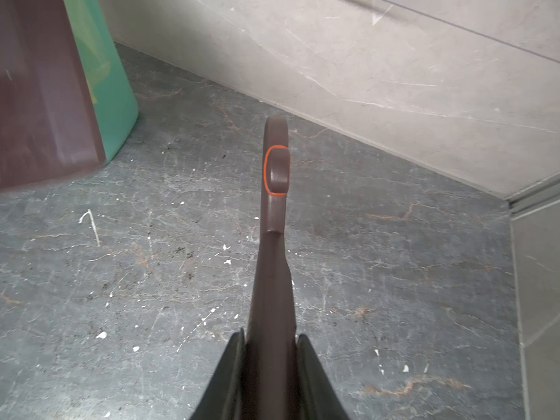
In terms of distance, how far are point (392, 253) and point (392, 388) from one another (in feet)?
0.645

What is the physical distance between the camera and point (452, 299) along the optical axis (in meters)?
0.422

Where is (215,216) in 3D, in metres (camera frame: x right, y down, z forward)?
(-0.118, 0.011, 0.418)

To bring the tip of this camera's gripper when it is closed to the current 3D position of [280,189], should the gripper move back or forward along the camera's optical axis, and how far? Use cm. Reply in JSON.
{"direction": "forward", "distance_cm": 5.1}

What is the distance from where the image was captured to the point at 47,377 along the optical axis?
29.3cm

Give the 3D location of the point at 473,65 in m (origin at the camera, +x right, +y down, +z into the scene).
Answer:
(0.306, -0.215, 0.390)

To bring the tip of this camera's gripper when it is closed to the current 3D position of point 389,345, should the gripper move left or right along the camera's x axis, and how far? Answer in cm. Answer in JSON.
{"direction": "right", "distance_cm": 17.6}

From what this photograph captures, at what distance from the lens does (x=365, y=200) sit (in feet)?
1.574

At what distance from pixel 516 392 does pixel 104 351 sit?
2.005 feet

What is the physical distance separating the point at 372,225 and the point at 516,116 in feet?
0.960

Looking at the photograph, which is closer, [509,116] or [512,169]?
[509,116]

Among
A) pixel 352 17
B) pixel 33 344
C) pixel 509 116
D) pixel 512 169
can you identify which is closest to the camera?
pixel 33 344

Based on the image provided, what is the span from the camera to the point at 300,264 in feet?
1.332

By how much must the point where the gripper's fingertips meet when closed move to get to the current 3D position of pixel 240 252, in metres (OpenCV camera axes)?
(-0.064, 0.018, 0.305)

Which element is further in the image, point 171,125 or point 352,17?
point 171,125

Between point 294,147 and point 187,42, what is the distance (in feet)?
1.084

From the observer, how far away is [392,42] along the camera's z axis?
401mm

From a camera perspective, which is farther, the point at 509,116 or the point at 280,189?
the point at 509,116

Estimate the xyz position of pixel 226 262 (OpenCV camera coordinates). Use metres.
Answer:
(-0.090, 0.082, 0.389)

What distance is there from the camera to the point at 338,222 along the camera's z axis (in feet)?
1.476

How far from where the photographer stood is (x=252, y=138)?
1.646 feet

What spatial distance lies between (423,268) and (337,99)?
357 millimetres

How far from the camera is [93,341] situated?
1.040 ft

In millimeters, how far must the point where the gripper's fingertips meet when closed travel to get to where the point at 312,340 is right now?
304

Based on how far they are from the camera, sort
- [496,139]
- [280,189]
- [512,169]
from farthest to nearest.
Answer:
1. [512,169]
2. [496,139]
3. [280,189]

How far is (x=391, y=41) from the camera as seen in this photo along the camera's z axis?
400 mm

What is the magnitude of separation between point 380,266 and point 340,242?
3.10 inches
